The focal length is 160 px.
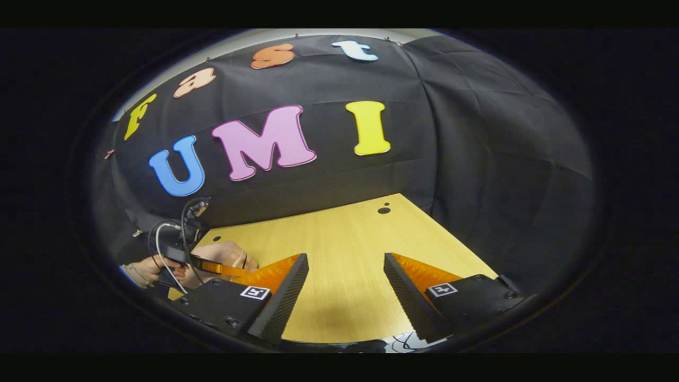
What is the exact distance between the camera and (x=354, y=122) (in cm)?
51.3

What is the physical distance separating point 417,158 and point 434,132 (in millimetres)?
177

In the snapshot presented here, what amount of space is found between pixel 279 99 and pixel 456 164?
75.1 cm

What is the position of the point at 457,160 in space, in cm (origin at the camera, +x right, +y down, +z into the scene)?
(50.2, -21.0, 51.2)

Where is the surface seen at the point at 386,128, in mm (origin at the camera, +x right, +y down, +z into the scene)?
(184, -338, 549)

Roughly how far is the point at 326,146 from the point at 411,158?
384 millimetres

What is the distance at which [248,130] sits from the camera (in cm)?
42.4

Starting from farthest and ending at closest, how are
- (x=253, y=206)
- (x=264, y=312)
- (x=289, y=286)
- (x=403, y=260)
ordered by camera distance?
(x=253, y=206), (x=403, y=260), (x=289, y=286), (x=264, y=312)

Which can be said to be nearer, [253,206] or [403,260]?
[403,260]

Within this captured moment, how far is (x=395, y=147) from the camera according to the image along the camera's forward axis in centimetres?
60.4

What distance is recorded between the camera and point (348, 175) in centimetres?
63.6

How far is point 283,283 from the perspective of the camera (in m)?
0.088

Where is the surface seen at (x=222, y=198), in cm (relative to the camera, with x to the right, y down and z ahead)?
(-52.2, -2.8, 56.0)

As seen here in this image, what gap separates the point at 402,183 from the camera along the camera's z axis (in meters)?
0.716

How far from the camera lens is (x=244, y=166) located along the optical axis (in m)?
0.505

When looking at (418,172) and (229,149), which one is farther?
(418,172)

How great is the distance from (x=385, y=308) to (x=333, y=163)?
556mm

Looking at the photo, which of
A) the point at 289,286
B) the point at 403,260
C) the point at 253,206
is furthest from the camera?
the point at 253,206

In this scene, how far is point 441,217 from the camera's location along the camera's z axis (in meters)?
0.680

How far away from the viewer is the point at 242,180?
0.537m

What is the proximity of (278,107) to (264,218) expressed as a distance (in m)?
0.534

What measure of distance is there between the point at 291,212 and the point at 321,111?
19.20 inches

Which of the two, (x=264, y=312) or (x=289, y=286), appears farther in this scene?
(x=289, y=286)
